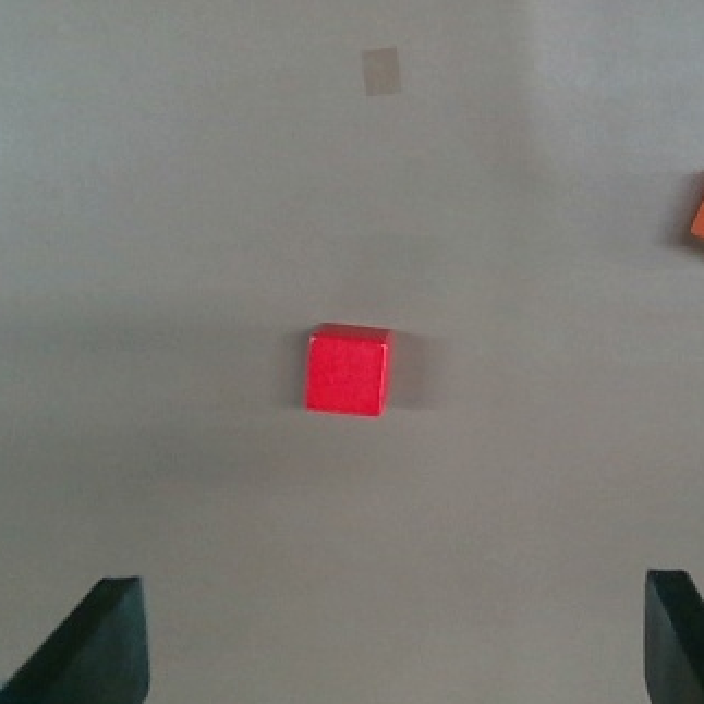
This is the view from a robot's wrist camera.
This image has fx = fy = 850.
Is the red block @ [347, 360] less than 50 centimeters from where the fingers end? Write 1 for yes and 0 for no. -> 1
